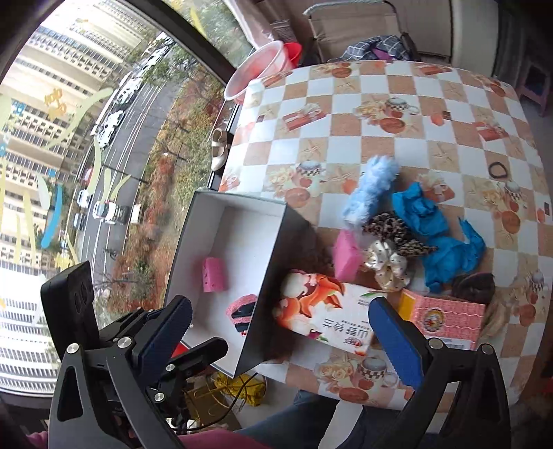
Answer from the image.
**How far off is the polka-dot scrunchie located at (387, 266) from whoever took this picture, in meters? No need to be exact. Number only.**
0.28

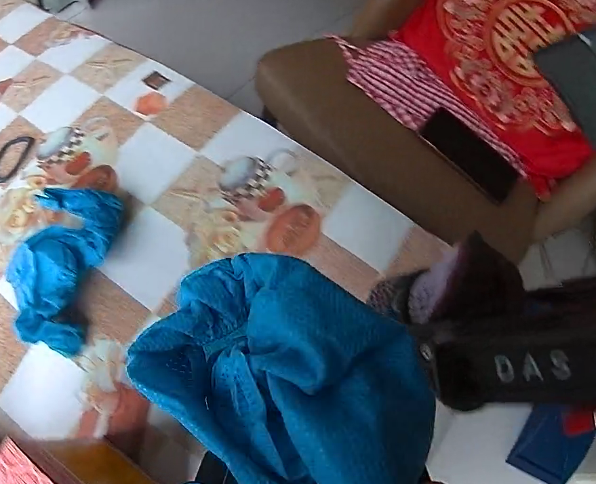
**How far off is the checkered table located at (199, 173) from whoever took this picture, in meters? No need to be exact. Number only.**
0.34

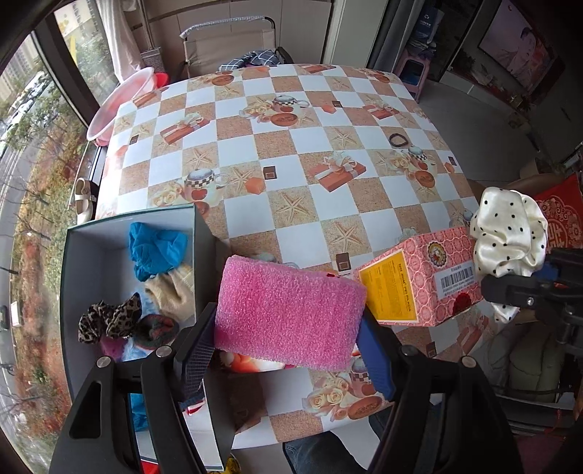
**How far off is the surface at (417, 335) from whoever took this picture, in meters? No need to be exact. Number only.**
0.28

